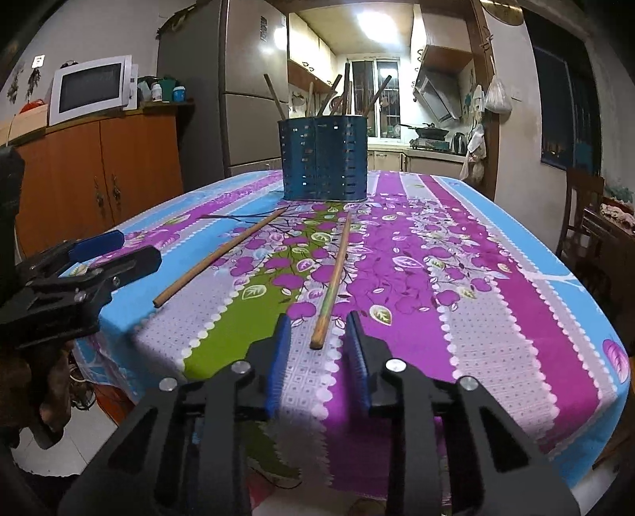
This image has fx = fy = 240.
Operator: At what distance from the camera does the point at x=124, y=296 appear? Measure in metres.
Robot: Approximately 0.168 metres.
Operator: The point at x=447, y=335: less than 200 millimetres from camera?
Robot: Yes.
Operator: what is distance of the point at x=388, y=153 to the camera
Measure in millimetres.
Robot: Approximately 2855 millimetres.
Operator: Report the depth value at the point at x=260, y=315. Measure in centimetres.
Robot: Approximately 14.9 centimetres.
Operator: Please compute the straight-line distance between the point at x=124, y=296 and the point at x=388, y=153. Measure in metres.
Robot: Approximately 3.241 metres.
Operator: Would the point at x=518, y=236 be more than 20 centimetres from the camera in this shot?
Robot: Yes.
